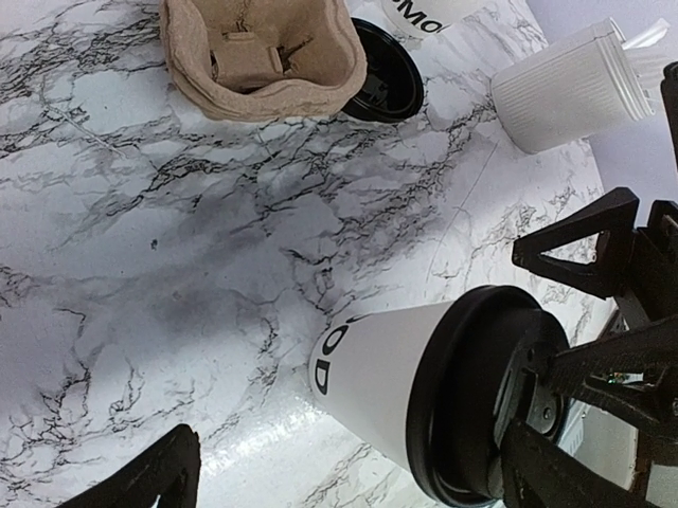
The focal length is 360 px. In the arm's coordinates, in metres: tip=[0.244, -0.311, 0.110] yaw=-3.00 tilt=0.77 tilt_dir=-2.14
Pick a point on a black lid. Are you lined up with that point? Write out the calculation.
Black lid: pixel (389, 97)
Spot straight below the gripper: (248, 383)
Offset right in the image ≈ 0.099 m
Offset up in the image ≈ 0.193 m
Image right, in the arm's axes = (cos(yaw), sin(yaw)) = (cos(-3.00), sin(-3.00)) = (-0.990, -0.141)
Image up, in the arm's axes = (-sin(yaw), cos(yaw)) = (0.141, -0.990)
Move = offset right * image right + offset up * image up = 0.099 * (-0.990, -0.141) + 0.193 * (0.141, -0.990) = (-0.071, -0.205) m
New position = tip + move = (0.244, -0.311) + (-0.071, -0.205) = (0.173, -0.516) m
Distance to move = sqrt((-0.071)^2 + (-0.205)^2) = 0.217 m
Lined up (within 0.02 m)? 0.217 >= 0.02, so no
